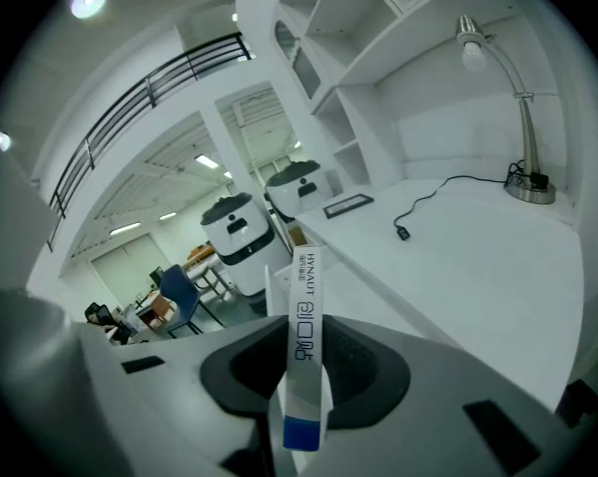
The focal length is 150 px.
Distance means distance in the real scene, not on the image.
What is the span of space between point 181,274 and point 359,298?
5.423 feet

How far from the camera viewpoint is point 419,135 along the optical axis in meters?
0.476

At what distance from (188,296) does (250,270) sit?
802mm

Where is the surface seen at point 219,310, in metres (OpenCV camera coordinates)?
(-1.071, 0.958, 1.790)

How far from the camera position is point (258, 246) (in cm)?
126.5

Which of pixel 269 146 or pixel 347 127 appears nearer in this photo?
pixel 347 127

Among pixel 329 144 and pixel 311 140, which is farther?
pixel 311 140

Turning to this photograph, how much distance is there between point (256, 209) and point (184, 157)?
288.5 centimetres

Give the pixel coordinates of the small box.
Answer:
[306,318]

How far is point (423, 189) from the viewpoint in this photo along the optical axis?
0.453 metres

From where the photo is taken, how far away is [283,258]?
1.419 metres

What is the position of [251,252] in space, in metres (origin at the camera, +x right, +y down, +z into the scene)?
(-0.398, 0.117, 1.245)

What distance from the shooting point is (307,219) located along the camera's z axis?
0.719m

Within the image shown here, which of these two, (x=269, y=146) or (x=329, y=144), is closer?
(x=329, y=144)

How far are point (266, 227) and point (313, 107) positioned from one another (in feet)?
3.142

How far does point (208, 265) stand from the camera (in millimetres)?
2069

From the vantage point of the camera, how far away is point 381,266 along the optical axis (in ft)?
0.831

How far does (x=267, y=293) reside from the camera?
371 millimetres
